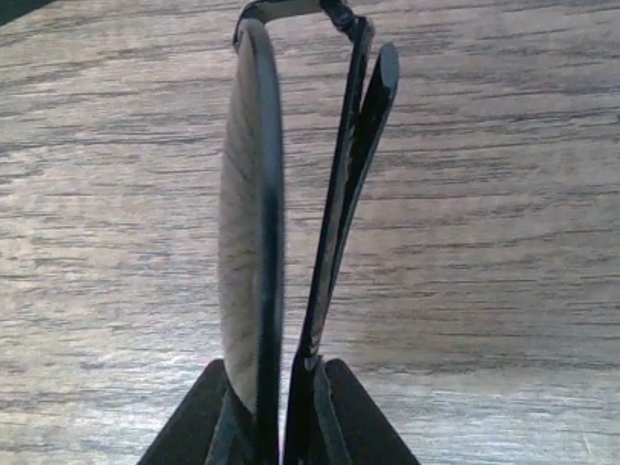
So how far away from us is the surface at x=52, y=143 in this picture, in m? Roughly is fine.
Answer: About 0.15 metres
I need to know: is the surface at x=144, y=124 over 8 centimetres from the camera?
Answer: Yes
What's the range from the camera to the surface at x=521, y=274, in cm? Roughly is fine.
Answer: About 14 centimetres
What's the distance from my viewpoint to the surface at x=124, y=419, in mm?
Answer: About 154 millimetres
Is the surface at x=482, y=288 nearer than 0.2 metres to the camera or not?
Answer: Yes
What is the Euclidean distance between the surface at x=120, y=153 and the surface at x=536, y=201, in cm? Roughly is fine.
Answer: About 10 centimetres
